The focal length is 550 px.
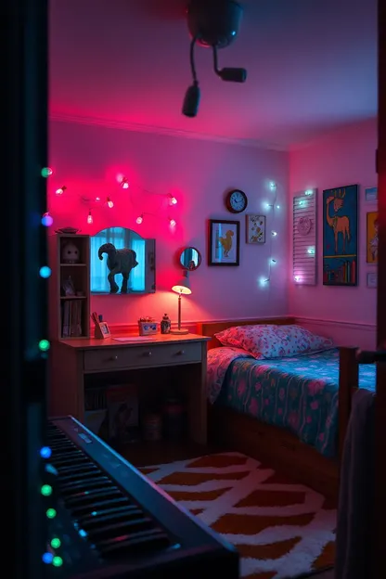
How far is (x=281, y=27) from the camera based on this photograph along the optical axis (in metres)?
2.73

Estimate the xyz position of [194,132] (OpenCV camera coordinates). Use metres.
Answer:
(0.01, -1.33, 4.61)

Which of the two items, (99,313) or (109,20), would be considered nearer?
(109,20)

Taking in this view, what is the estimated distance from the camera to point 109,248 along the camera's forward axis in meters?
4.19

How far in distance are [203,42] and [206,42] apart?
0.02 m

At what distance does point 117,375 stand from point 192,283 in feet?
3.28

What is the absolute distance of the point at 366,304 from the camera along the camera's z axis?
445 cm

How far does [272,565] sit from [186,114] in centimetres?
192

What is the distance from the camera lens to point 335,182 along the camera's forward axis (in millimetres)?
4699

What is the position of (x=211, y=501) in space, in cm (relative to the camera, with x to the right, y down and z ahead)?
(10, 118, 303)

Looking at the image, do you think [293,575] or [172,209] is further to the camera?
[172,209]

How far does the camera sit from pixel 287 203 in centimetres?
521

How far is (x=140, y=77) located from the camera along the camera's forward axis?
3.37m

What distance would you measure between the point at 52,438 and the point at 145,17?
2.08 m

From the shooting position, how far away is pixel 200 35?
105 inches

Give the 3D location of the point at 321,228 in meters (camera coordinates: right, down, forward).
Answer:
(1.15, -0.54, 4.86)

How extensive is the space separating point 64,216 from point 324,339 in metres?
2.33

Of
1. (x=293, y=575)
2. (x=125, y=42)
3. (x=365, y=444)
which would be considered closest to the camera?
(x=365, y=444)

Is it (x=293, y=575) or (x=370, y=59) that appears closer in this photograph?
(x=293, y=575)

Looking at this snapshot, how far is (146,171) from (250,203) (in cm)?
105

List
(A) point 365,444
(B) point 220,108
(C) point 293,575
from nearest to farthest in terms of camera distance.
(A) point 365,444
(C) point 293,575
(B) point 220,108

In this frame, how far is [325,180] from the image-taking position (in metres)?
4.81

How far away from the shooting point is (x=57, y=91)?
142 inches
